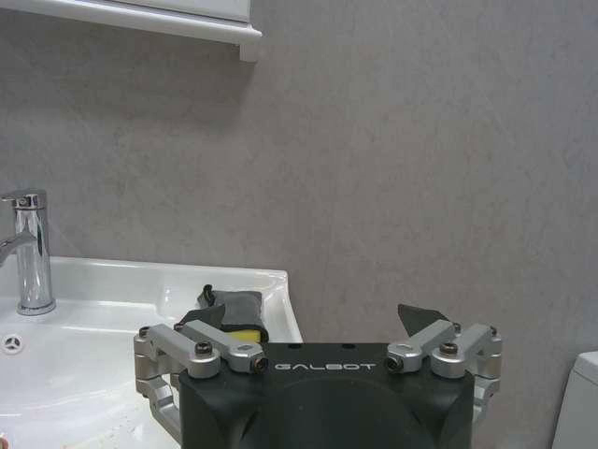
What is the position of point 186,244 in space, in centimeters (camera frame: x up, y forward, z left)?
(-3.1, 64.9, 19.6)

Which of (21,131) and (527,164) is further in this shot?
(527,164)

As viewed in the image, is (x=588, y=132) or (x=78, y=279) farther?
(x=588, y=132)

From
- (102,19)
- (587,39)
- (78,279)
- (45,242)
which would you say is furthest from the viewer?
(587,39)

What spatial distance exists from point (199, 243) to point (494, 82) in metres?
0.63

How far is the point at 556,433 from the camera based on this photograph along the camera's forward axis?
84.2cm

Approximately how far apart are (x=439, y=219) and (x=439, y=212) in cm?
1.3

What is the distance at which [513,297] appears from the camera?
2.538 feet

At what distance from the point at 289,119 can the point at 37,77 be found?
406 millimetres

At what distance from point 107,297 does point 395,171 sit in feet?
1.85

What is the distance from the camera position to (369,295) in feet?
2.38

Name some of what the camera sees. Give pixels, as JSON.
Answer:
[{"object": "towel", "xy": [229, 313]}]

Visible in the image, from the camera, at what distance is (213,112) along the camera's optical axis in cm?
61.4

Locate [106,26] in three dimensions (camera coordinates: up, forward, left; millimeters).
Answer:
(317, 563, 298)

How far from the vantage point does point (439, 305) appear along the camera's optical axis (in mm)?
754

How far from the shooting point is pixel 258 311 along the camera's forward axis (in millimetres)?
553

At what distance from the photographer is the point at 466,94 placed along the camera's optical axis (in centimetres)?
67.3

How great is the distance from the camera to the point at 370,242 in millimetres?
703
